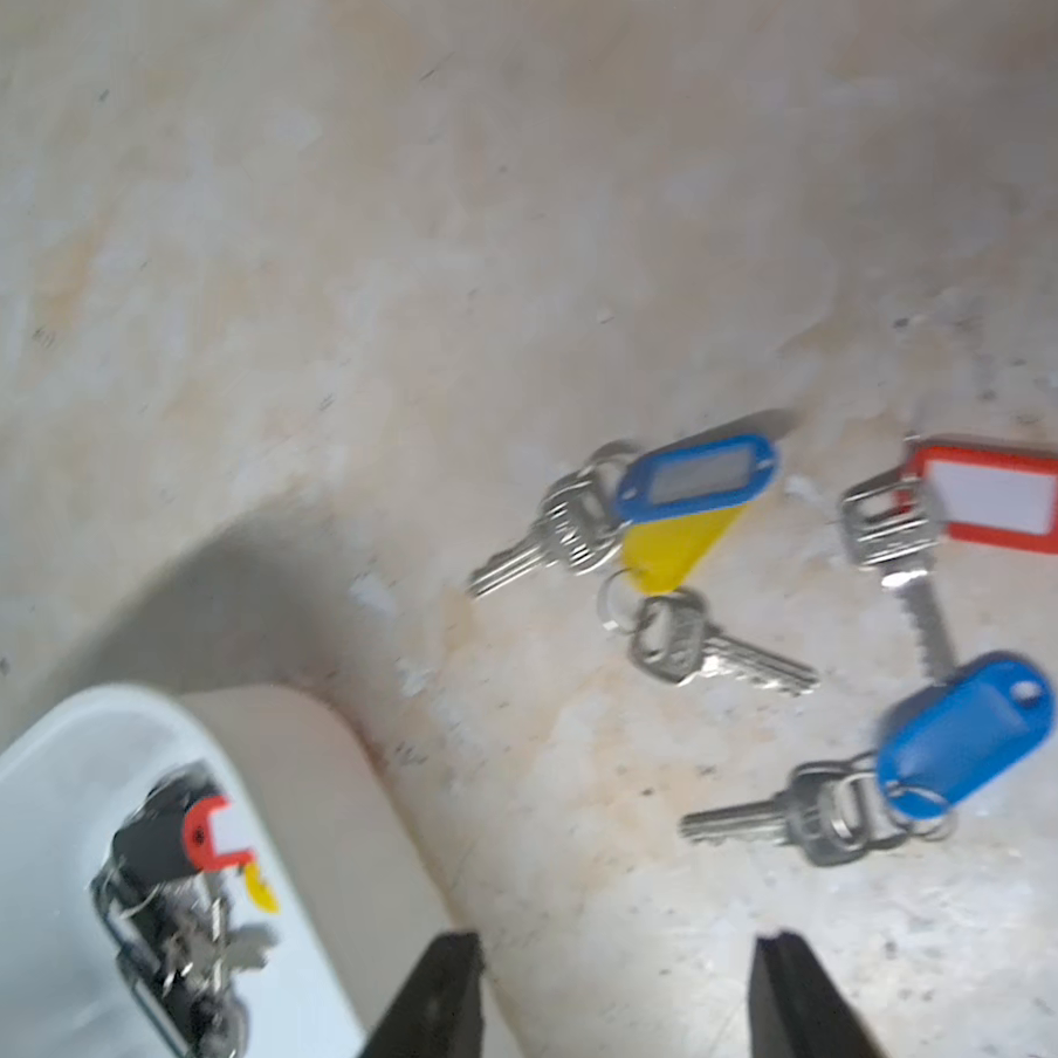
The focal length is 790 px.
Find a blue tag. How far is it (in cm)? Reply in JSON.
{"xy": [984, 720], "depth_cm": 19.9}
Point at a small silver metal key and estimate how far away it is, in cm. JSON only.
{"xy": [680, 647], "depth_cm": 22.6}
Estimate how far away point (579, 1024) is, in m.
0.238
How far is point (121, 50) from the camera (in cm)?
29.3
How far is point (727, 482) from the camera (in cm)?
21.0
